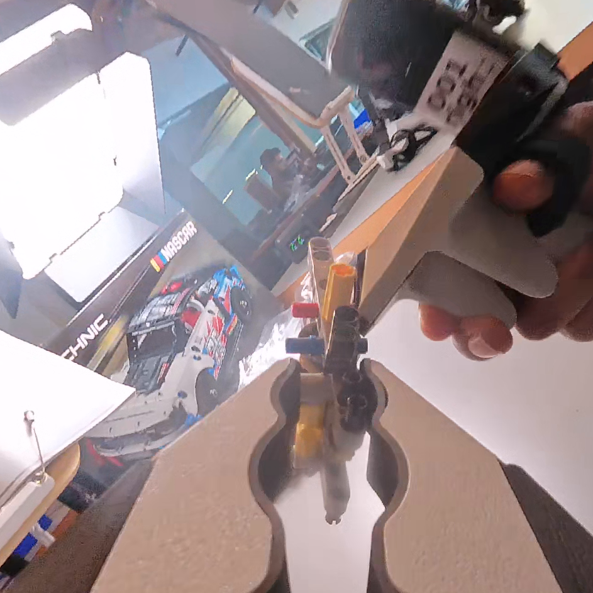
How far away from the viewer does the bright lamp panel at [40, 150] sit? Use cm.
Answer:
67.8 cm
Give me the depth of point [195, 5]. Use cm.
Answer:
136.8 cm
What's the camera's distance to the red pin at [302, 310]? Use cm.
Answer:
16.4 cm
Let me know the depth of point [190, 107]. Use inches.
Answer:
213.6 in
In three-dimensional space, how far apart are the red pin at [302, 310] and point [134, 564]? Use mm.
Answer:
104 mm
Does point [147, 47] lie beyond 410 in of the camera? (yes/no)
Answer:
no
